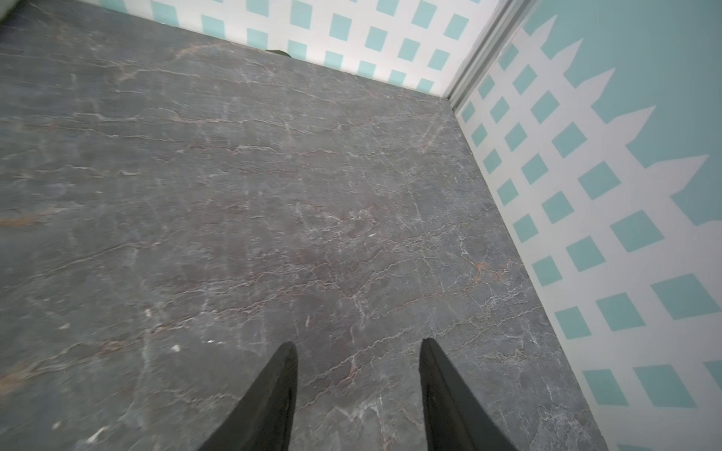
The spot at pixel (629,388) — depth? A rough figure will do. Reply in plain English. Roughly 25cm.
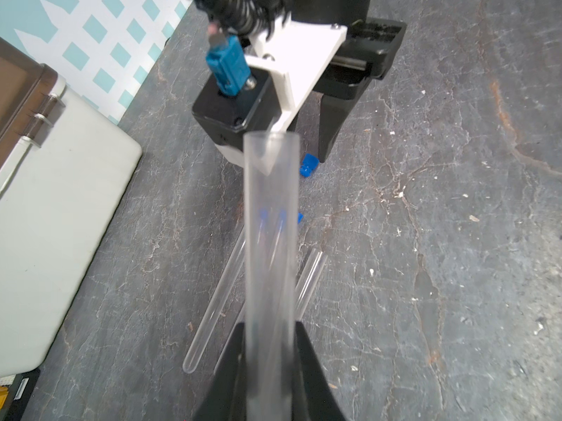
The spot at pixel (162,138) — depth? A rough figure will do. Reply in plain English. Roughly 37cm.
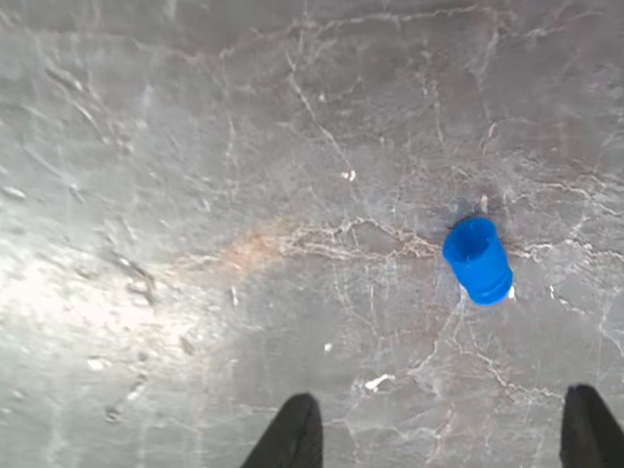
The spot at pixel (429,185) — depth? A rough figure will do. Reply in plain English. Roughly 15cm.
